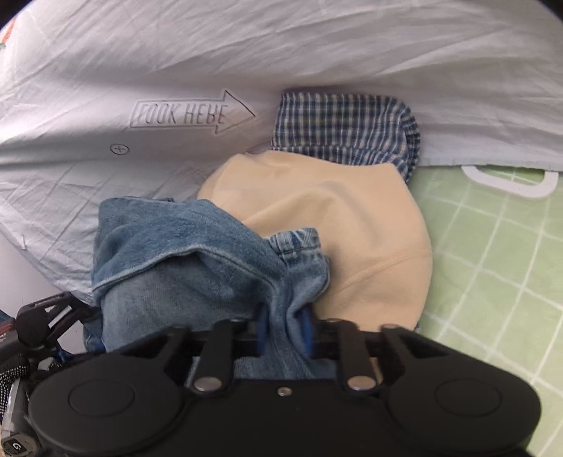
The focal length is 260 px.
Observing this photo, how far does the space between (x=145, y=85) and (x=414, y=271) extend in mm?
314

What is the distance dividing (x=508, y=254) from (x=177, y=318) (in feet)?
0.700

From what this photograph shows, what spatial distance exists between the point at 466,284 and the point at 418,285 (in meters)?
0.040

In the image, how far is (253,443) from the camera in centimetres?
3.9

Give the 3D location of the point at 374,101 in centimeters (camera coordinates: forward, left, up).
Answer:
(21.0, -8.1, 13.4)

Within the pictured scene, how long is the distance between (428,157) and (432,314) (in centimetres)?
14.7

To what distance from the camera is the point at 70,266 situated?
0.299 m

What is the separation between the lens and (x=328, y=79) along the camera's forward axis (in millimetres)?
203

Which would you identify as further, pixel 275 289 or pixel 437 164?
pixel 437 164

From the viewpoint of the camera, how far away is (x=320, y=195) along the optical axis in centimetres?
17.6

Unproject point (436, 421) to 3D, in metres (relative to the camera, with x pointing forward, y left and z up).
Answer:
(0.039, -0.031, -0.037)

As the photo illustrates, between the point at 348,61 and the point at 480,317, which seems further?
the point at 348,61

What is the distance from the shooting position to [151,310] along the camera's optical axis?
0.133 m

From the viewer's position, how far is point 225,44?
18.8 centimetres

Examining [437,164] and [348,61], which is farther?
[437,164]

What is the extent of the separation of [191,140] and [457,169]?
28.8 centimetres

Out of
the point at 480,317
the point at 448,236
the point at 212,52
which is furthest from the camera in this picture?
the point at 212,52

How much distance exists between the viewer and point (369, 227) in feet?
0.537

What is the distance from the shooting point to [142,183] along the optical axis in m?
0.321

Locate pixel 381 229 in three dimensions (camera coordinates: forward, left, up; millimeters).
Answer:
(162, -60, 10)

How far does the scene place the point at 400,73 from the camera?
0.169 m

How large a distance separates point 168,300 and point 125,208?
0.669ft

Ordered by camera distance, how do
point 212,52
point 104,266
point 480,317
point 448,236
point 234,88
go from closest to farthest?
point 480,317 < point 104,266 < point 448,236 < point 212,52 < point 234,88
